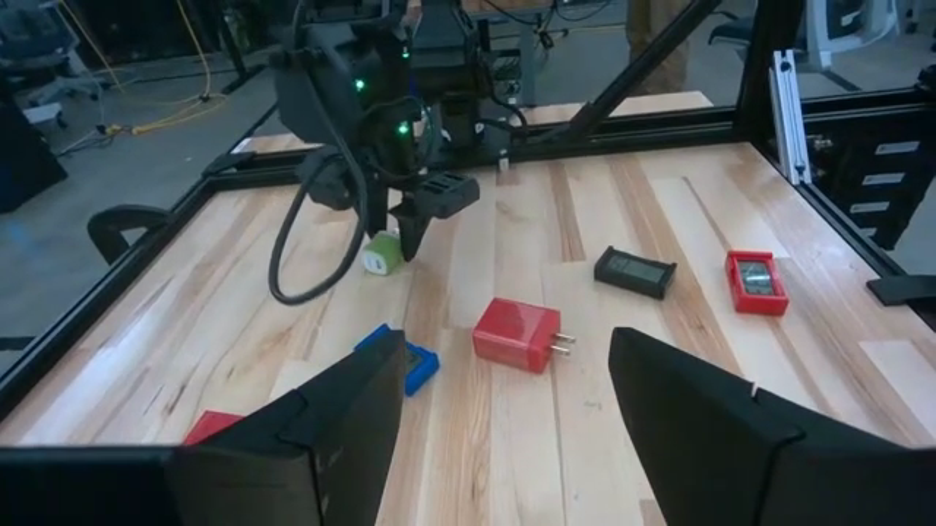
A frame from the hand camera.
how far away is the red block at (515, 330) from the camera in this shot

approximately 37 cm

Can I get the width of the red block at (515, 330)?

approximately 6 cm

